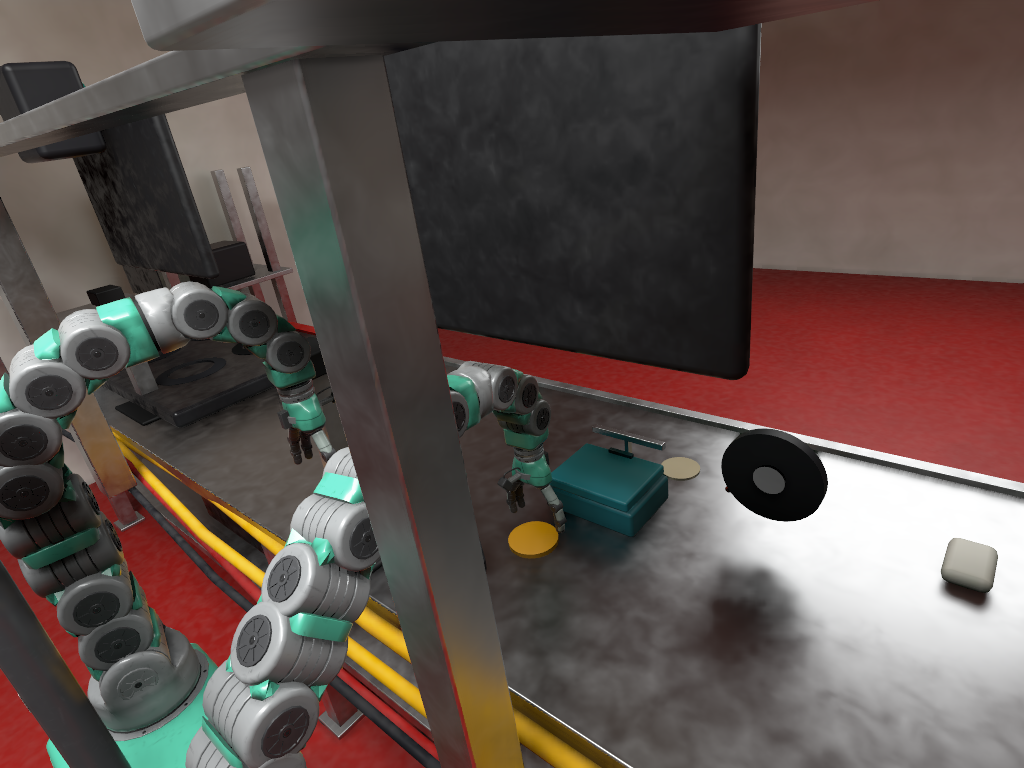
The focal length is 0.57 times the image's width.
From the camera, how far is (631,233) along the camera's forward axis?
681mm

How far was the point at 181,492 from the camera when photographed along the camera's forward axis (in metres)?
2.797

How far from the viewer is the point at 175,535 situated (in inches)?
61.63

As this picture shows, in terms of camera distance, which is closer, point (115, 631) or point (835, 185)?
point (115, 631)

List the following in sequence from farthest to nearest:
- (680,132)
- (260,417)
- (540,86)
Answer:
1. (260,417)
2. (540,86)
3. (680,132)

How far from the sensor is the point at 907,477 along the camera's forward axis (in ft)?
4.149

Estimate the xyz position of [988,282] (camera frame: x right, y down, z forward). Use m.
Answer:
(3.671, -0.782, 4.618)

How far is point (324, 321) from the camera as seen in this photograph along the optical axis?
1.711 feet

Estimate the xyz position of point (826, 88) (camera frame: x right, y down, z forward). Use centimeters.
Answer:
(252.3, -237.1, 480.8)

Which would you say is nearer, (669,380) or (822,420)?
(822,420)

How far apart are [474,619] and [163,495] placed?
136.6 centimetres

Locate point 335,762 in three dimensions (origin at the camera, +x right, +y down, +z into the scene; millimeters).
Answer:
(-535, 1146, 1815)

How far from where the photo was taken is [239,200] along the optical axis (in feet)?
13.085

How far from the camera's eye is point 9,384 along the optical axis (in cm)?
79.1

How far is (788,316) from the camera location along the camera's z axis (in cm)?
454.0

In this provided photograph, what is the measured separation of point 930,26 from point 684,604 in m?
5.111

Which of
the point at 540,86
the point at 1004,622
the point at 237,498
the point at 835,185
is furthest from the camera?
the point at 835,185

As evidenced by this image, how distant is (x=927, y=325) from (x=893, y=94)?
6.130ft

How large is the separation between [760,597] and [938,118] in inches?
194.93

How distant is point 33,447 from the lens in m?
0.813

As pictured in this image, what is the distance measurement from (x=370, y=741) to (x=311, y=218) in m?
1.886

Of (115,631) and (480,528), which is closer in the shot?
(115,631)

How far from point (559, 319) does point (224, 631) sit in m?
2.242
